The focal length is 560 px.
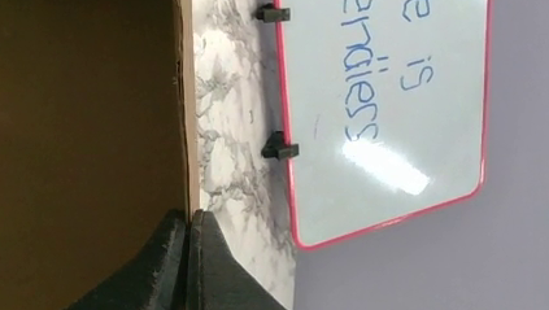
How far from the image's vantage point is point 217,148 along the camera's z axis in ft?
1.58

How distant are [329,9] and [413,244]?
0.40m

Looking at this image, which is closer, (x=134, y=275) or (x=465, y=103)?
(x=134, y=275)

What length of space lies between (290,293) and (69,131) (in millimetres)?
679

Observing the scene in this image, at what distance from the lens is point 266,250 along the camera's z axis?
662 mm

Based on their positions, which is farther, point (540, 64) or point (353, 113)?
point (540, 64)

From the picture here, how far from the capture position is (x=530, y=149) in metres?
0.85

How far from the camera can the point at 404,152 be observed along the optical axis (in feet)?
2.37

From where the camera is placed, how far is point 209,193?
1.522 feet

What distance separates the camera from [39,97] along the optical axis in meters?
0.17

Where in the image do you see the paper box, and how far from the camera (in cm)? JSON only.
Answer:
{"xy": [38, 118], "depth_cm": 17.0}

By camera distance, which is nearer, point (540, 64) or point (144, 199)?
point (144, 199)

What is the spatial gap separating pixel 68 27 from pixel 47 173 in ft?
0.16

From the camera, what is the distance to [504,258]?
2.697ft

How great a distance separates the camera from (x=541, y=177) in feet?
2.74

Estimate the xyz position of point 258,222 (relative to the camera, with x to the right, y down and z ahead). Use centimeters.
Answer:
(-1.9, 7.4, 62.3)

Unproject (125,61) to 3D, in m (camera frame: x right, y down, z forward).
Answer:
(-0.044, -0.028, 0.163)

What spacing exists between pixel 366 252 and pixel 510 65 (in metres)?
0.35
